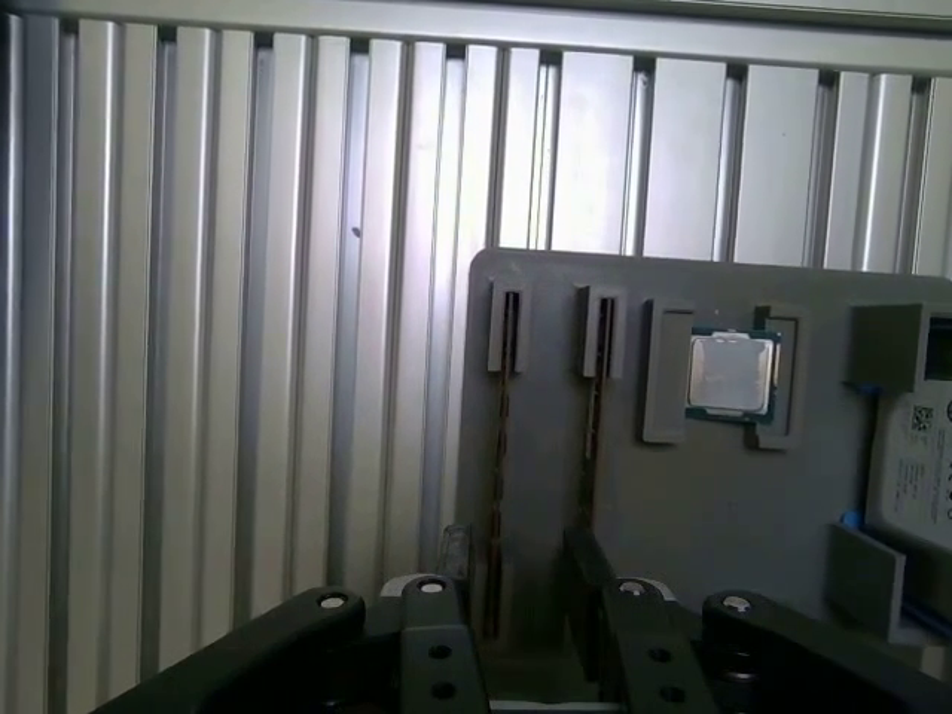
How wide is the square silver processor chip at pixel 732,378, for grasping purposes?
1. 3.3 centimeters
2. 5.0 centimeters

1. 3.3 centimeters

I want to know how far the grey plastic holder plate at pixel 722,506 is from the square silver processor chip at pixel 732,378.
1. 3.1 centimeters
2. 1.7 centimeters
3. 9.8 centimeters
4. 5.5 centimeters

4. 5.5 centimeters

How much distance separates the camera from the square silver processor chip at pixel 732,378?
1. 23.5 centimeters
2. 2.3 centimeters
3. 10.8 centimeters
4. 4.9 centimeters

1. 23.5 centimeters

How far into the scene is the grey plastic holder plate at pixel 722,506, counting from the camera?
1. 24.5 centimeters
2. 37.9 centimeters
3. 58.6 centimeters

1. 24.5 centimeters

